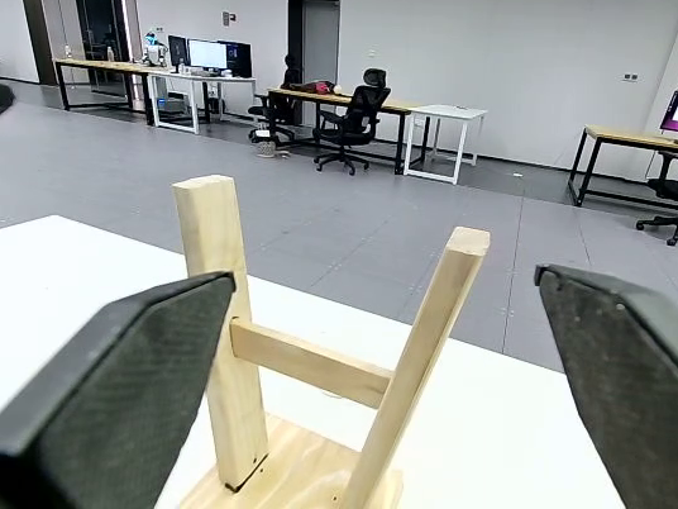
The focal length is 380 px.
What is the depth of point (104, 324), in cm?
6.4
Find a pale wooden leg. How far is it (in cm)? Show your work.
Position in the image: (466, 250)
Opposite edges: (398, 363), (428, 376)
Size in the image = √((428 - 398)² + (376 - 363)²) = 33 px
Actual size ≈ 1.4 cm
Depth = focal length · actual size / size in the image = 380 · 1.4 / 33 = 16.1 cm
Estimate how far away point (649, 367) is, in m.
0.061
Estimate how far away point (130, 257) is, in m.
0.545
